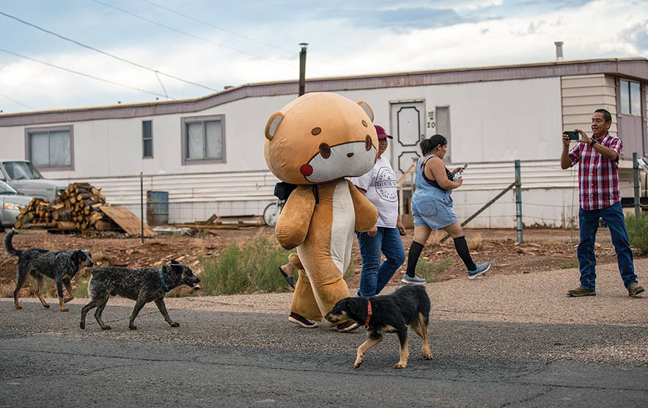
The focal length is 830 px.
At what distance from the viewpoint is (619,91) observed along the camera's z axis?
68.4 feet

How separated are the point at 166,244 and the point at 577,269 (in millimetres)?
8183

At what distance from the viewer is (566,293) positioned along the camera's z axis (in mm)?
8539

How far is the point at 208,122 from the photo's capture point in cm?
2309

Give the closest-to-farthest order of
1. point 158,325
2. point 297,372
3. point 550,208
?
point 297,372 → point 158,325 → point 550,208

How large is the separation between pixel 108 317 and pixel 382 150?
3.06 m

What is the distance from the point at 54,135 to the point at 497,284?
18523 mm

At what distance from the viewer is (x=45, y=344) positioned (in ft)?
20.8

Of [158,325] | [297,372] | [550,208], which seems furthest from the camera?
[550,208]

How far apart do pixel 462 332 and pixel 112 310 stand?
386 centimetres

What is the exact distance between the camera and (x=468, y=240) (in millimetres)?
14281

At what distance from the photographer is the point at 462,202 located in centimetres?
2064

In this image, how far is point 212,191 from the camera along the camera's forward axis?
75.4 feet

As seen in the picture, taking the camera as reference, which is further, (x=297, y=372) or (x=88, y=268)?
(x=88, y=268)

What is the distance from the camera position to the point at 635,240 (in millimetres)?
12203

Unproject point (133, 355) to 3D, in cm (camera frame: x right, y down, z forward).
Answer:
(-134, 106, 582)

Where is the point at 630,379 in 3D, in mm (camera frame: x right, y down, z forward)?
(1695, 970, 4590)

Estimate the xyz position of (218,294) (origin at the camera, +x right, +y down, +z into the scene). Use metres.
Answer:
(-1.33, 1.14, 10.46)

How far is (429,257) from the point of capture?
43.0 ft

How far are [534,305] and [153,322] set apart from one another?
11.6 feet

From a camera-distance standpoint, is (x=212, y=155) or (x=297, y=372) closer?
(x=297, y=372)

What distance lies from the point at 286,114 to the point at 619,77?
16053mm

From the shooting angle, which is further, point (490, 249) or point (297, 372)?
point (490, 249)
